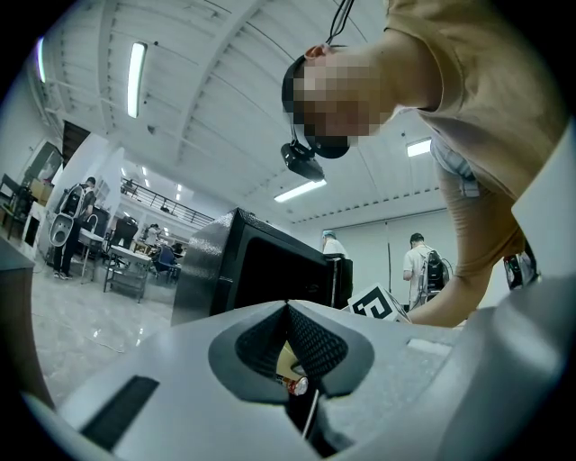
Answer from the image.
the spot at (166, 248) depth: 240 cm.
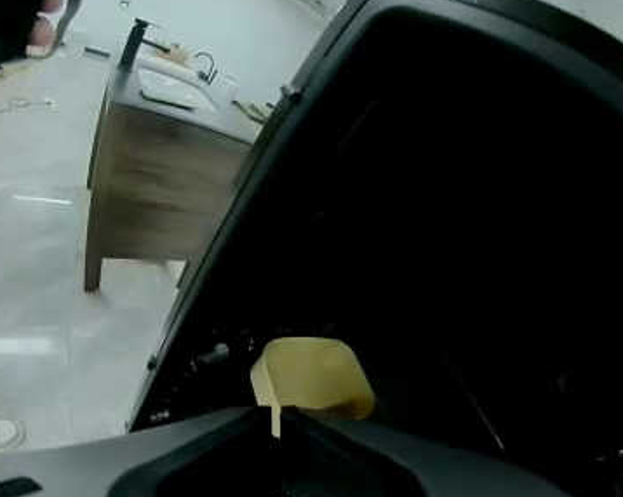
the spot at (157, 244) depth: 96 cm.
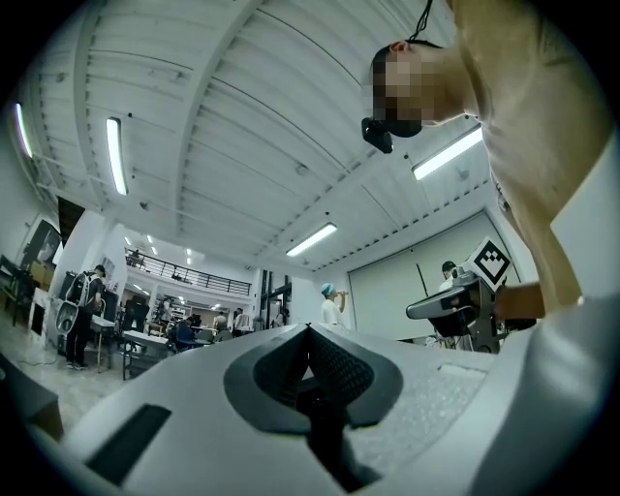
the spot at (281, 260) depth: 368 cm.
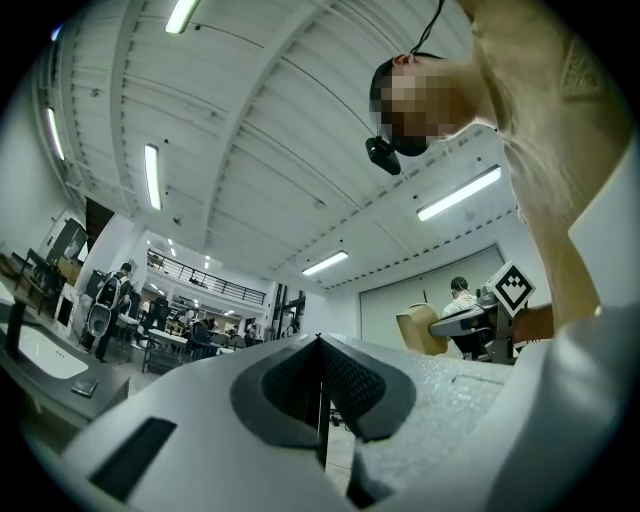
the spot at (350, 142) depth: 129 cm.
